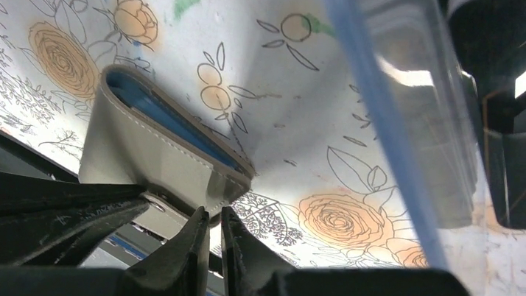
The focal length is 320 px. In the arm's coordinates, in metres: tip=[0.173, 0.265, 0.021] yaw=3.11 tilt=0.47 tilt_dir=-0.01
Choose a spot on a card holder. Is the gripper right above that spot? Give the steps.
Card holder: at (152, 148)
Where the gripper would land: (217, 208)
Gap right in the image ≈ -0.029 m
Gap up in the image ≈ 0.030 m
Image right, in the arm's axes = (cos(yaw), sin(yaw)) = (cos(3.11), sin(3.11)) = (-1.000, 0.032)
Image up, in the arm's axes = (-sin(yaw), cos(yaw)) = (-0.032, -1.000)
Move = gap right × image right + gap up × image up = -0.029 × (-1.000, 0.032) + 0.030 × (-0.032, -1.000) = (0.028, -0.031) m
Goal = tip + move = (0.173, 0.265) + (0.028, -0.031) = (0.201, 0.234) m
Distance to move = √(0.028² + (-0.031)²) = 0.042 m
Lined up (within 0.02 m)? 0.042 ≥ 0.02, so no
